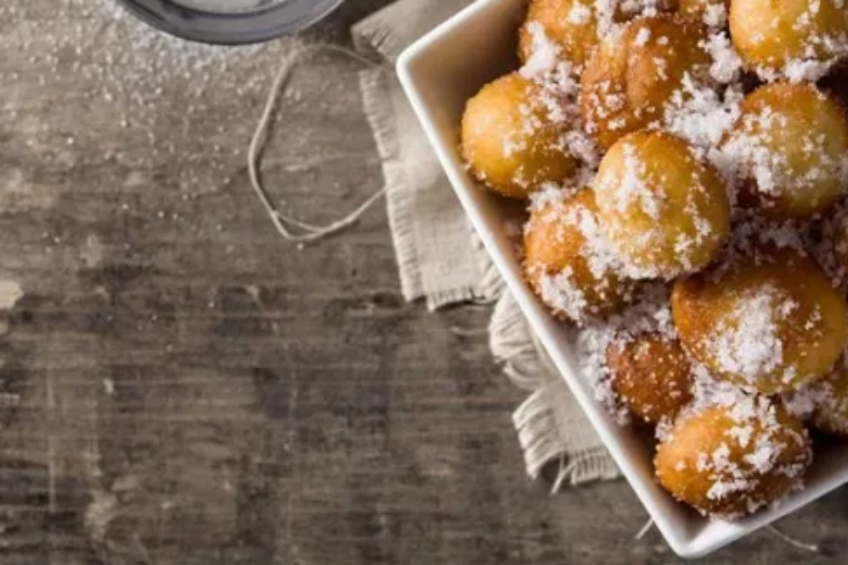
Operator: Which one is more in the foreground, the spot at pixel (109, 21) or the fried dough ball @ (763, 321)? Return JSON.
Robot: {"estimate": "fried dough ball @ (763, 321)"}
Operator: How long would a straight line from the fried dough ball @ (763, 321) to the golden brown pastry @ (733, 457) be, in centimeters? Return JSON.
Robot: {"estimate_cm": 4.2}
Operator: Say the depth of the spot at pixel (679, 72). [centimeters] Return JSON.
Robot: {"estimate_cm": 59.6}
Operator: Does the golden brown pastry @ (733, 457) fall at a range of less than 38 centimeters from the camera? Return JSON.
Robot: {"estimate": false}
Operator: What distance is the spot at pixel (791, 176) from the camera at, in centimeters? Return JSON.
Robot: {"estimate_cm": 58.7}
Operator: Tell me the distance between the camera and the spot at pixel (841, 81). [centimeters] Return JSON.
Robot: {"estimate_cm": 61.4}
Operator: Taking depth into account, what's the distance between the spot at pixel (841, 81) and the spot at pixel (109, 21), in centimeters? Return JSON.
Robot: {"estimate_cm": 22.7}
